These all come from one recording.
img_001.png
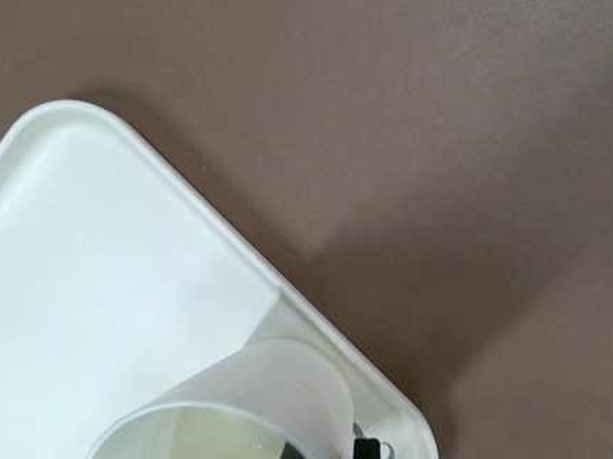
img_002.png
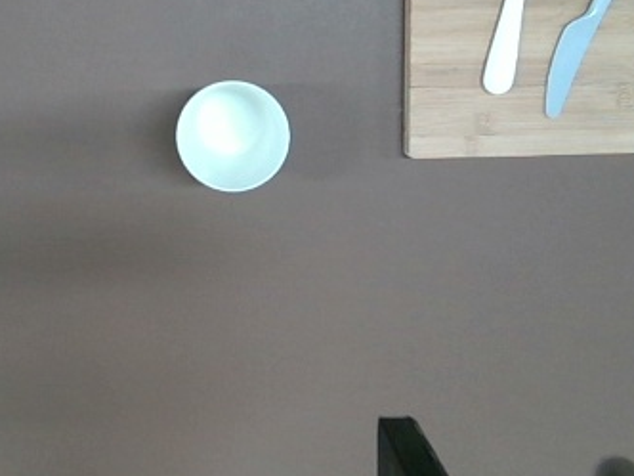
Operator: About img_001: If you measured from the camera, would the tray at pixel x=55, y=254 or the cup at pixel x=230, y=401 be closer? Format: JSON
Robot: {"result": "cup"}
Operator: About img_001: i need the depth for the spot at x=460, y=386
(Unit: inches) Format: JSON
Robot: {"result_in": 8.3}
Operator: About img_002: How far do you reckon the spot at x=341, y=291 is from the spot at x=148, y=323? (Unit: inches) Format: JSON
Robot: {"result_in": 6.3}
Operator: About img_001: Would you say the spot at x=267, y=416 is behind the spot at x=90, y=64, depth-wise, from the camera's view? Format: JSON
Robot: {"result": false}
